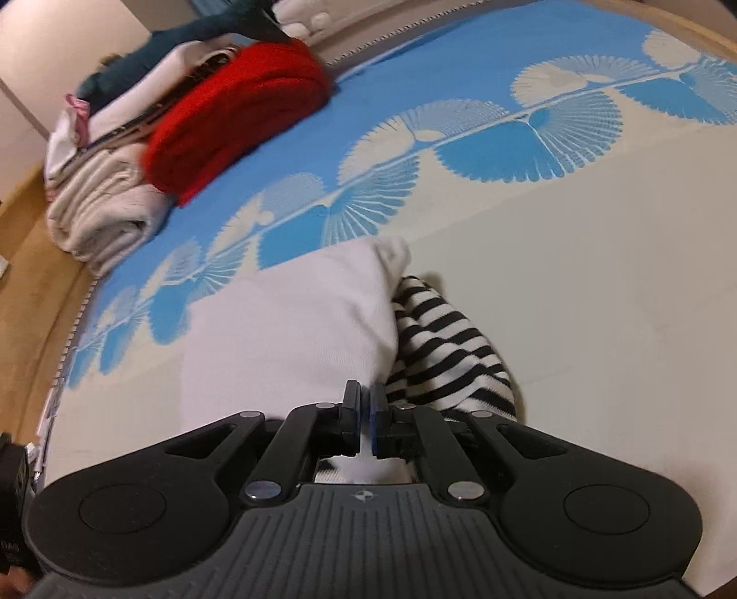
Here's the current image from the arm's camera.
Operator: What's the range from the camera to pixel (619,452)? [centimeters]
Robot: 15.6 centimeters
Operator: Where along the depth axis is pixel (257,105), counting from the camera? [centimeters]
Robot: 72.4 centimeters
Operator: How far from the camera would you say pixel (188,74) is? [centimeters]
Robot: 69.8 centimeters
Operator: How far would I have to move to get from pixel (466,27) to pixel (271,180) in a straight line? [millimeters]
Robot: 715 millimeters
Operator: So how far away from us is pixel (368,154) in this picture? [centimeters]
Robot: 50.1 centimeters
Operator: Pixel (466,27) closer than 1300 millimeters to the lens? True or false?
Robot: true
